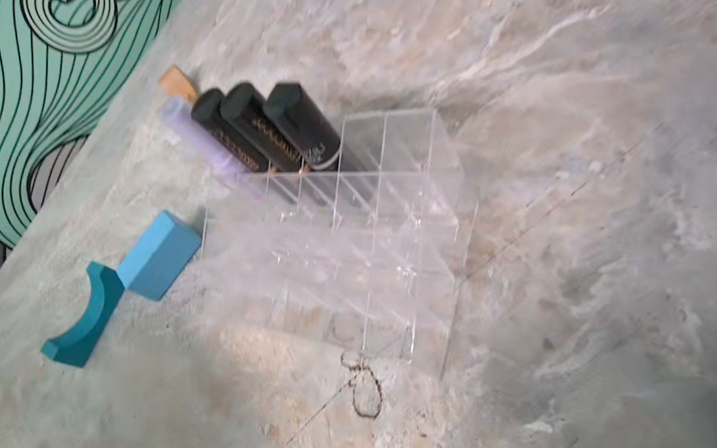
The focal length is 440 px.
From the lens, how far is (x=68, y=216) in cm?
43.1

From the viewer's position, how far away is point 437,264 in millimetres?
226

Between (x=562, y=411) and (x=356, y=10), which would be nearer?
(x=562, y=411)

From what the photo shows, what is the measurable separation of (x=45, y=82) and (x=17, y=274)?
229 millimetres

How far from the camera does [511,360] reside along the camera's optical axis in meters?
0.194

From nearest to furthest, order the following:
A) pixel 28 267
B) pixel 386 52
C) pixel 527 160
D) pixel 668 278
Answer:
pixel 668 278 < pixel 527 160 < pixel 386 52 < pixel 28 267

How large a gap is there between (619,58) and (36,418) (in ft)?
1.507

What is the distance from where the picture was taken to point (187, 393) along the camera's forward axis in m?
0.277

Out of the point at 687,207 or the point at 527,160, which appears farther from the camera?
the point at 527,160

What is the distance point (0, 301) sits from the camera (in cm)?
44.2

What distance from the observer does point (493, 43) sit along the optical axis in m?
0.260

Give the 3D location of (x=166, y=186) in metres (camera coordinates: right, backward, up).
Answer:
(-0.159, -0.369, 0.029)

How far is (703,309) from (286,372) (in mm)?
195

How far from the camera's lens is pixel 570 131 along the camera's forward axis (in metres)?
0.217

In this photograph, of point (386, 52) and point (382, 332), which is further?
point (386, 52)

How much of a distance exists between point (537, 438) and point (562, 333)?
0.042 metres

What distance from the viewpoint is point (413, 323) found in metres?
0.221

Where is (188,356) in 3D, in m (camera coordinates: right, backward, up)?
(-0.110, -0.286, -0.081)

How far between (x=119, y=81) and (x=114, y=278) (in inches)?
14.01

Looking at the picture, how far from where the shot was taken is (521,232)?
21.1cm

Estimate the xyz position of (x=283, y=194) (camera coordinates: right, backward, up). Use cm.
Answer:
(-4.8, -28.6, 1.8)

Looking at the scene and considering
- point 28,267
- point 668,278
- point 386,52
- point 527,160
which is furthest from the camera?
point 28,267

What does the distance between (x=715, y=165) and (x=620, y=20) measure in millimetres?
86
